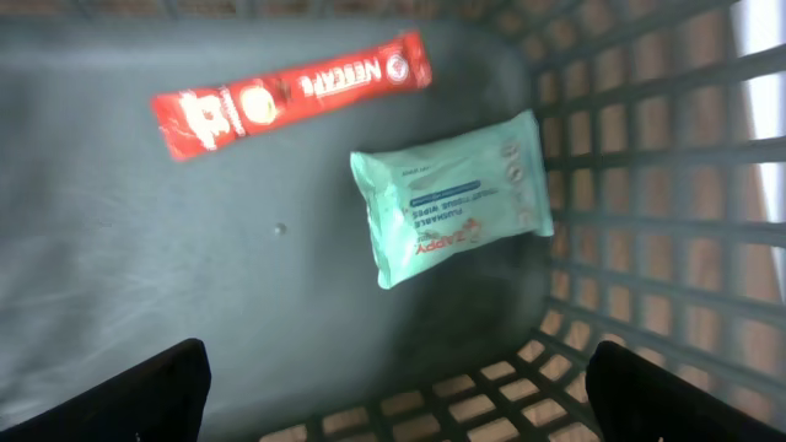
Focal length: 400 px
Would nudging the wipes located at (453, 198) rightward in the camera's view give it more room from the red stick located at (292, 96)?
Yes
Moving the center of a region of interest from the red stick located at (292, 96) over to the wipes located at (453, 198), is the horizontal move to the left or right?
Right
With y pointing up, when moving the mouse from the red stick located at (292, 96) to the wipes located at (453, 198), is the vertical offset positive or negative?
Negative
